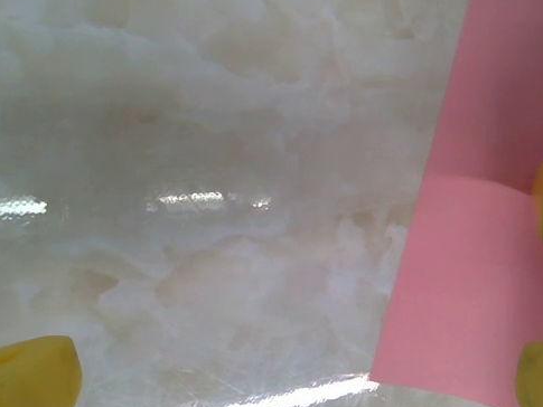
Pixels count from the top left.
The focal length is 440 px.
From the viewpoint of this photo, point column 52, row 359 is nine centimetres away.
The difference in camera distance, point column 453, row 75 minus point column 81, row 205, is five centimetres.
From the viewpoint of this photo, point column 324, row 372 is seventeen centimetres away.
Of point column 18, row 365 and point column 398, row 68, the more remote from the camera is point column 398, row 68.
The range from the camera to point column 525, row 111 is nineteen centimetres.
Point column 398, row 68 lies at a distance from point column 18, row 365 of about sixteen centimetres.
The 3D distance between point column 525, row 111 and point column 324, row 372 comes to fifteen centimetres.
